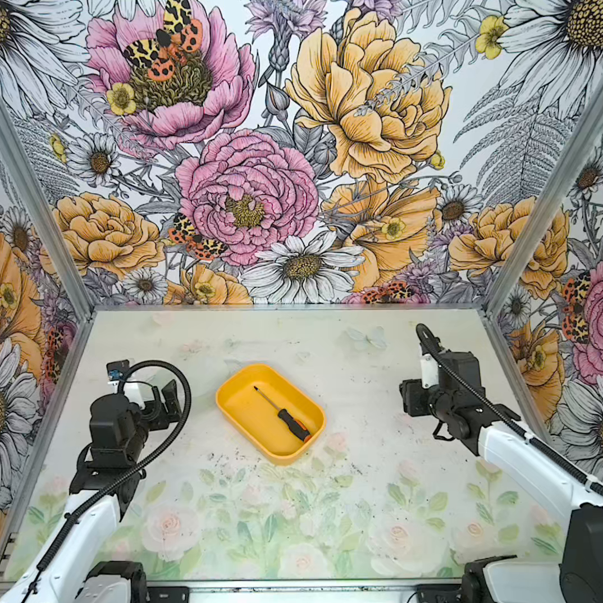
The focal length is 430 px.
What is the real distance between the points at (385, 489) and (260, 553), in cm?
29.2
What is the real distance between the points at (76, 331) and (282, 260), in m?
0.63
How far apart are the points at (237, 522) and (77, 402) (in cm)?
49.6
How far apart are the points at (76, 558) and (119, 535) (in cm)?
38.1
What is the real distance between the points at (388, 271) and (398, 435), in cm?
46.5
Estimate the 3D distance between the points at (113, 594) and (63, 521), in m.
0.16
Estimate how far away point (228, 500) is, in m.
0.89
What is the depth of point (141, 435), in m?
0.71
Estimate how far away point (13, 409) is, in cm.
93.5
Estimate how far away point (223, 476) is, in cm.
91.6
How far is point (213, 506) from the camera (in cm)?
87.4
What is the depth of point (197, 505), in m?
0.88
